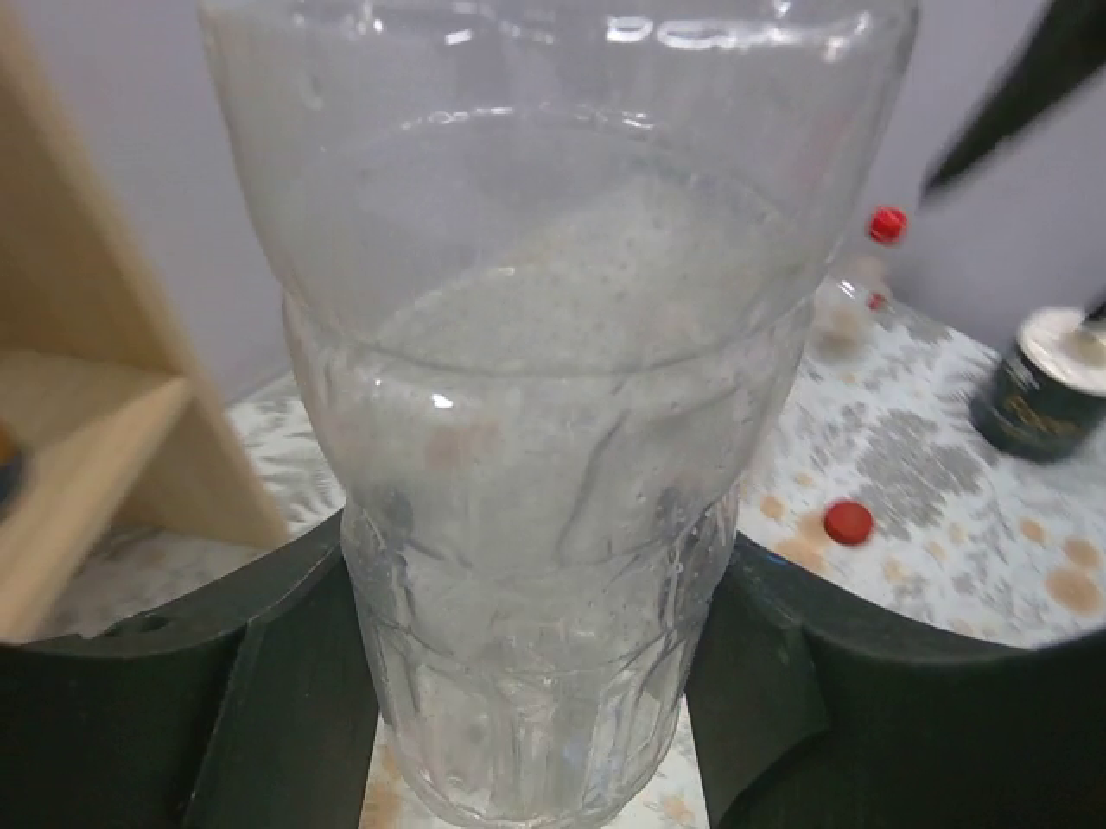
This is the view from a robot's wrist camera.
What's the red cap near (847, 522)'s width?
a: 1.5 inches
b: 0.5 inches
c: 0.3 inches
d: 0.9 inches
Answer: a: 1.5 inches
